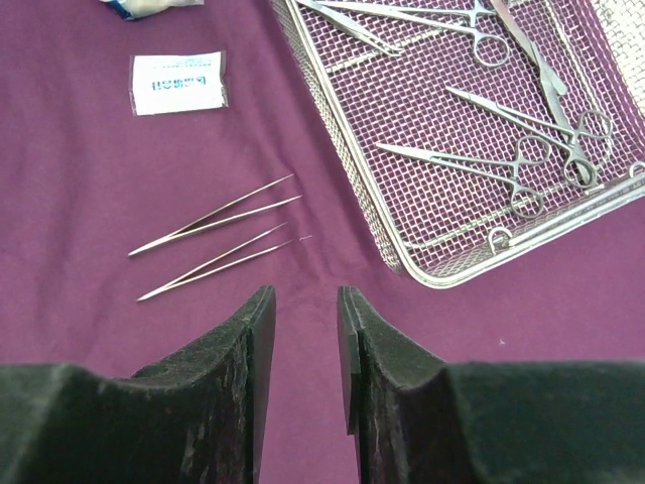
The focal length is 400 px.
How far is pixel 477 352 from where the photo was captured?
11.97 inches

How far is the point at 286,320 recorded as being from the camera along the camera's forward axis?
291 mm

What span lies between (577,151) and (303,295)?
0.819ft

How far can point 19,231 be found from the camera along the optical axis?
27.7cm

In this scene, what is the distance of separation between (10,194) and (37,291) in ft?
0.24

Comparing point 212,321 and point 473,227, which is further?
point 473,227

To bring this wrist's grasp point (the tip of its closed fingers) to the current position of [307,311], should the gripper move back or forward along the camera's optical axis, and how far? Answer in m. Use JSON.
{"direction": "forward", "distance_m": 0.143}

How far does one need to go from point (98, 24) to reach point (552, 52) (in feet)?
1.19

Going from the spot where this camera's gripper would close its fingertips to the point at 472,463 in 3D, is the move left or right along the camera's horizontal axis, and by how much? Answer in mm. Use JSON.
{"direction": "right", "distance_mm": 18}

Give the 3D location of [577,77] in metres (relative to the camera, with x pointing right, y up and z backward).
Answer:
(0.213, 0.140, -0.329)

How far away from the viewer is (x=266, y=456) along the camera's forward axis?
0.925ft

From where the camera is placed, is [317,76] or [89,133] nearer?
[317,76]

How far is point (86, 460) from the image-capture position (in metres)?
0.03

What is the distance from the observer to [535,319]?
0.31 m

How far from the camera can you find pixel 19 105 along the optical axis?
0.931ft

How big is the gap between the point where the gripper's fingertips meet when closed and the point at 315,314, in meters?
0.15

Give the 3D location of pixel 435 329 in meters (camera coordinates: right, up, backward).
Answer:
(0.085, -0.065, -0.302)

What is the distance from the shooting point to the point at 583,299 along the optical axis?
1.040 feet

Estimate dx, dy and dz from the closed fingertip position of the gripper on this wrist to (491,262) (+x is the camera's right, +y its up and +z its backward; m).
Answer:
(0.108, 0.007, -0.091)

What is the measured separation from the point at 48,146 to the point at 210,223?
0.13 meters

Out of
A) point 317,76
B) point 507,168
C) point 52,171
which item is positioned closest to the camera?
point 317,76

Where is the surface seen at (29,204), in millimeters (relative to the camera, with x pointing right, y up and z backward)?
(-210, 28, -279)

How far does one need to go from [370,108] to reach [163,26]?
169mm

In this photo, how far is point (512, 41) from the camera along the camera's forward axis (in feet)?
1.06

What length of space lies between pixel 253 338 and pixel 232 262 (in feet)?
0.65

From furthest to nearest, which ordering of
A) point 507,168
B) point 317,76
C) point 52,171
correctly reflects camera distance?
point 507,168
point 52,171
point 317,76
